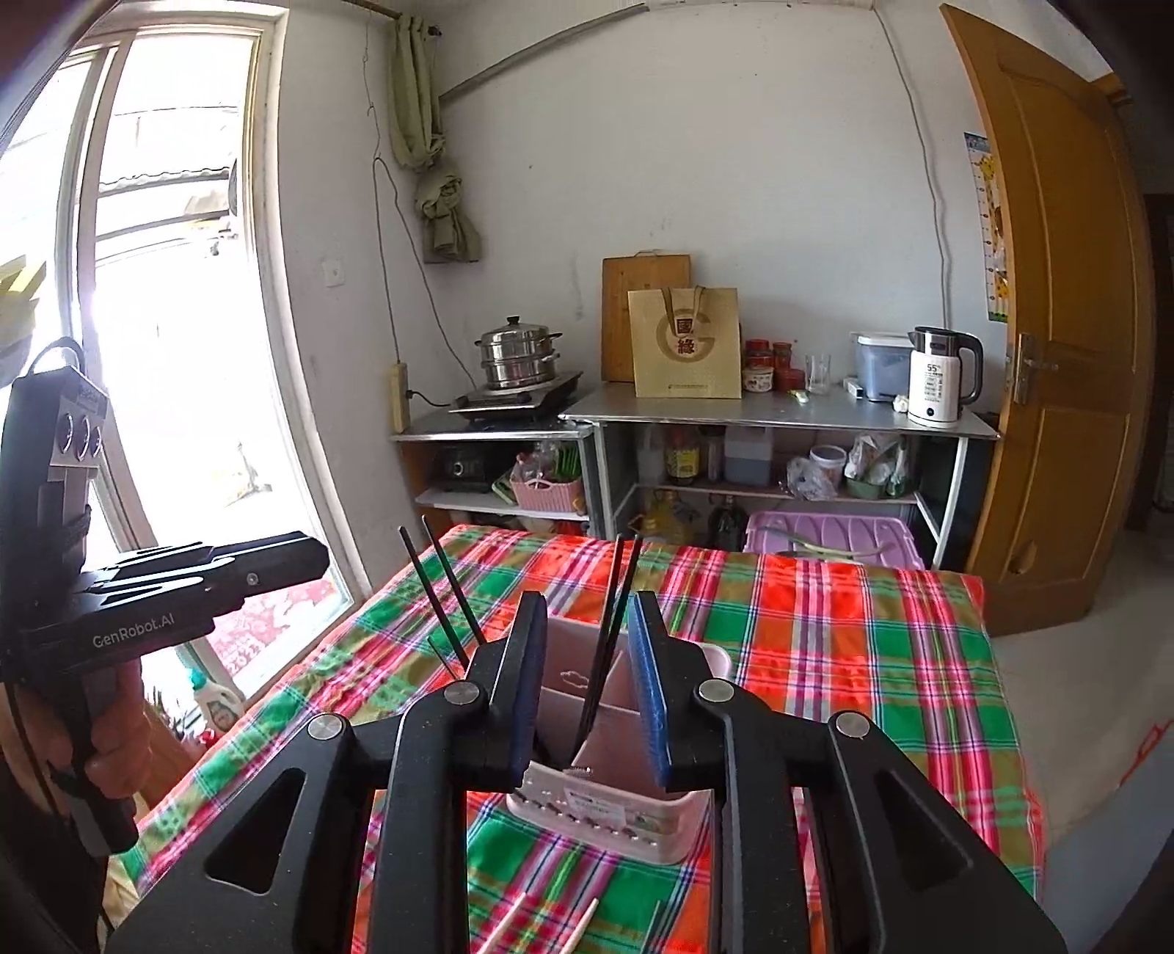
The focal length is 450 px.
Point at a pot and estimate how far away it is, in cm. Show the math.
Position in the image: (519, 352)
Endpoints: (480, 361), (553, 343)
Apparent span = √((553 − 480)² + (361 − 343)²) = 75 px
Physical span ≈ 24.3 cm
Distance from the camera = focal length × physical span ÷ apparent span = 450 × 24.3 ÷ 75 = 145.8 cm
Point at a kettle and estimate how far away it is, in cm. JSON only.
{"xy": [935, 365], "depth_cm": 79.5}
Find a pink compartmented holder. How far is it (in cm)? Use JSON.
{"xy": [613, 806], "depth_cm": 21.5}
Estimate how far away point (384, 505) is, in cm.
146.9
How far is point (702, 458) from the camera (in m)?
1.473
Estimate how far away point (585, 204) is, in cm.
136.4
